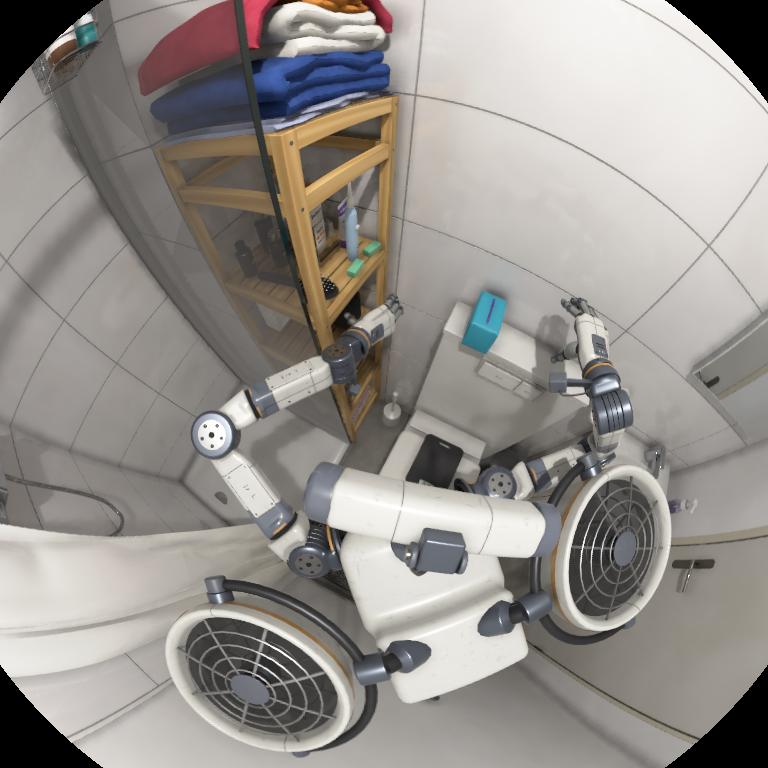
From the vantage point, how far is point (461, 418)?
1095 mm

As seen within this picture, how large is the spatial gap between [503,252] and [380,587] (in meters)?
0.676

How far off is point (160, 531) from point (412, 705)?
1.017 meters

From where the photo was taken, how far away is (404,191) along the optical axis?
520mm

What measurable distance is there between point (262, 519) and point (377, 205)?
2.271 feet

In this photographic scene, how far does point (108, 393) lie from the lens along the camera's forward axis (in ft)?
2.431

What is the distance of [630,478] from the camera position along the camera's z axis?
0.341 meters

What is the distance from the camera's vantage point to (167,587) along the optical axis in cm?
32.9

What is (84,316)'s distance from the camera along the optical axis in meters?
0.544

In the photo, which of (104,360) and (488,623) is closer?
(488,623)

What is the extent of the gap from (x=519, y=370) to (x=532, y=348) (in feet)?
0.251

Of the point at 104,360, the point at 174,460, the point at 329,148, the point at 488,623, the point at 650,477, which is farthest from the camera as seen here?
the point at 174,460

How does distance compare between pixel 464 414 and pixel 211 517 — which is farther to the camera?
pixel 211 517

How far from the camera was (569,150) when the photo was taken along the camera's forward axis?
0.927 ft

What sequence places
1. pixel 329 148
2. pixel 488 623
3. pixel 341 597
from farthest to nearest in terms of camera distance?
1. pixel 341 597
2. pixel 329 148
3. pixel 488 623

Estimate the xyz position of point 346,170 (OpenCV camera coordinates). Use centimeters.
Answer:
(-5.7, -32.7, 35.3)

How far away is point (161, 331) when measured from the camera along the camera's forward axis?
35.83 inches

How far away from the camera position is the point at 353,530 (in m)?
0.276

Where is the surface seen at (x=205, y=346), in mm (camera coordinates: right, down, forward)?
(-869, -183, 1203)

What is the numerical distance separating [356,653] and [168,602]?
1.403 ft

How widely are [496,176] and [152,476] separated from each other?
1.801 m

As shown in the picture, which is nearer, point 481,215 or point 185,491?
point 481,215

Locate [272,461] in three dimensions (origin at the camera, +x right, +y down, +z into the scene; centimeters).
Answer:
(-61.2, 42.6, 145.6)
